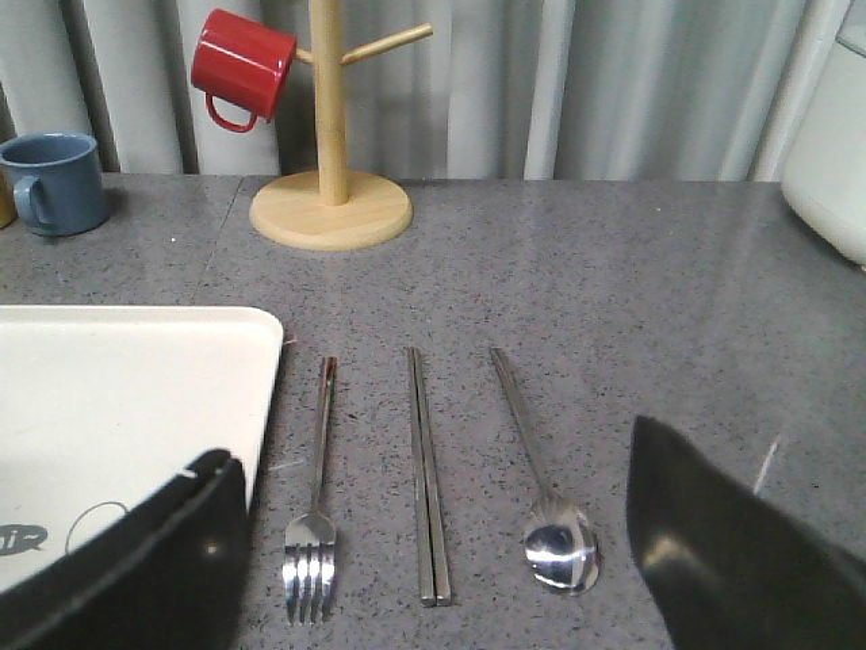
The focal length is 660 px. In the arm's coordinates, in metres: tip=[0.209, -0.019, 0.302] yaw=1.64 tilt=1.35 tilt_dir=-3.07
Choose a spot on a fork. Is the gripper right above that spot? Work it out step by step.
Fork: at (311, 534)
Spot straight below the gripper: below the picture
Gap right in the picture ≈ -0.063 m
Gap up in the picture ≈ 0.132 m
Picture right, in the arm's axes = (cos(yaw), sin(yaw)) = (cos(1.64), sin(1.64)) = (-0.069, 0.998)
Picture up, in the arm's axes = (-sin(yaw), cos(yaw)) = (-0.998, -0.069)
Move = gap right × picture right + gap up × picture up = -0.063 × (-0.069, 0.998) + 0.132 × (-0.998, -0.069) = (-0.127, -0.072) m
Target = tip + move = (0.209, -0.019) + (-0.127, -0.072) = (0.082, -0.091) m
Length of the move = √((-0.127)² + (-0.072)²) = 0.146 m
Lined up (within 0.02 m)? 0.146 ≥ 0.02, so no
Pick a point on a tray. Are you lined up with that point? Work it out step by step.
Tray: at (115, 393)
Spot straight below the gripper: below the picture
Gap right in the picture ≈ -0.199 m
Gap up in the picture ≈ 0.235 m
Picture right, in the arm's axes = (cos(yaw), sin(yaw)) = (cos(1.64), sin(1.64)) = (-0.069, 0.998)
Picture up, in the arm's axes = (-sin(yaw), cos(yaw)) = (-0.998, -0.069)
Move = gap right × picture right + gap up × picture up = -0.199 × (-0.069, 0.998) + 0.235 × (-0.998, -0.069) = (-0.221, -0.215) m
Target = tip + move = (0.209, -0.019) + (-0.221, -0.215) = (-0.012, -0.234) m
Length of the move = √((-0.221)² + (-0.215)²) = 0.308 m
Lined up (within 0.02 m)? 0.308 ≥ 0.02, so no
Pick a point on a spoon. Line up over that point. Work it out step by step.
Spoon: at (560, 545)
Spot straight below the gripper: below the picture
Gap right in the picture ≈ 0.059 m
Gap up in the picture ≈ 0.134 m
Picture right, in the arm's axes = (cos(yaw), sin(yaw)) = (cos(1.64), sin(1.64)) = (-0.069, 0.998)
Picture up, in the arm's axes = (-sin(yaw), cos(yaw)) = (-0.998, -0.069)
Move = gap right × picture right + gap up × picture up = 0.059 × (-0.069, 0.998) + 0.134 × (-0.998, -0.069) = (-0.138, 0.050) m
Target = tip + move = (0.209, -0.019) + (-0.138, 0.050) = (0.071, 0.031) m
Length of the move = √((-0.138)² + 0.050²) = 0.147 m
Lined up to begin with (within 0.02 m)? 0.147 ≥ 0.02, so no
